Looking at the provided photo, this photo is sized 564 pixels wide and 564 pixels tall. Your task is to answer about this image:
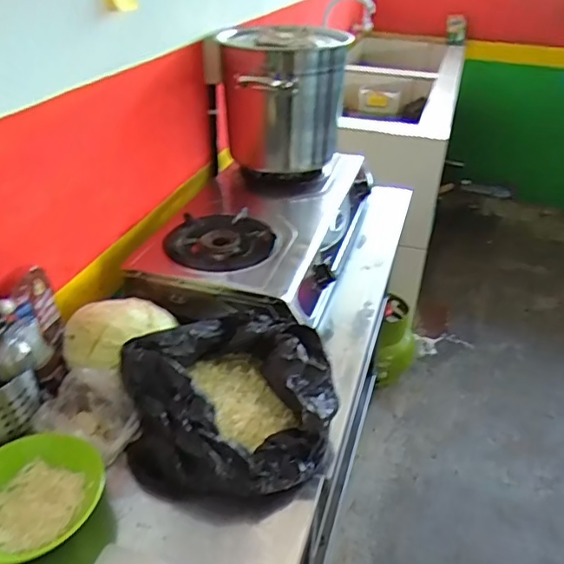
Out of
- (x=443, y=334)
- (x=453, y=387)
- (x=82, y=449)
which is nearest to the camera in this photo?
(x=82, y=449)

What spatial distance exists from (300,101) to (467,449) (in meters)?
1.18

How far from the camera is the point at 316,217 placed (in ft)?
4.27

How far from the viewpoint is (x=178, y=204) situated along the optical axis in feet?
4.06

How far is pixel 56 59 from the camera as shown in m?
0.93

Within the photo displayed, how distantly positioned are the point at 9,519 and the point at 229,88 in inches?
35.74

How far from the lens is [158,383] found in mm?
731

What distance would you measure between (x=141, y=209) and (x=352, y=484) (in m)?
1.00

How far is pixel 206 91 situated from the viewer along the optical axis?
123.9 centimetres

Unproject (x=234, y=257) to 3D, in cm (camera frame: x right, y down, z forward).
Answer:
(-9.0, -4.7, 103.2)

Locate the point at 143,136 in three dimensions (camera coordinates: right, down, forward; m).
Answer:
(-0.281, -0.295, 1.102)

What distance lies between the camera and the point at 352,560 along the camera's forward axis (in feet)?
4.69

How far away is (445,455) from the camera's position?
1.66 meters

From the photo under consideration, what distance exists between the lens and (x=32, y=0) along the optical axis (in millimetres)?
858

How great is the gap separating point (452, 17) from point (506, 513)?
194.6 centimetres

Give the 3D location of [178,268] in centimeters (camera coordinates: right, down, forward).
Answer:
(-18.5, -2.4, 96.8)

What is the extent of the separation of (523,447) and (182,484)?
1368mm

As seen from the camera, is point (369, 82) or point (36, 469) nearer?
point (36, 469)

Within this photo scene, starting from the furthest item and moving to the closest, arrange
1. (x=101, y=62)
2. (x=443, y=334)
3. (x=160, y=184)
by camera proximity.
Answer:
(x=443, y=334) > (x=160, y=184) > (x=101, y=62)

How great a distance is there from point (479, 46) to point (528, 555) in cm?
196.4

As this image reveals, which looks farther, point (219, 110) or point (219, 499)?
point (219, 110)

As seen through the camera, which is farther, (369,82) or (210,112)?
(369,82)

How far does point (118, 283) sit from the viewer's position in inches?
39.91
